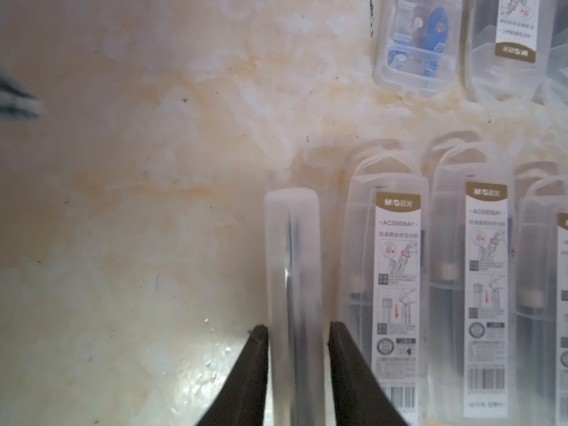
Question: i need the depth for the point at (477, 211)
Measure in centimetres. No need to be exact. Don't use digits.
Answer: Thirteen centimetres

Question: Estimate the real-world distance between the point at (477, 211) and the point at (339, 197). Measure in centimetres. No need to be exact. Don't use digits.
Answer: Eight centimetres

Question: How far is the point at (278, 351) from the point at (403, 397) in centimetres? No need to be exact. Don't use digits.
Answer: Seven centimetres

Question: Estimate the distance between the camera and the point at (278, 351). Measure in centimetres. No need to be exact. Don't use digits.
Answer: Ten centimetres

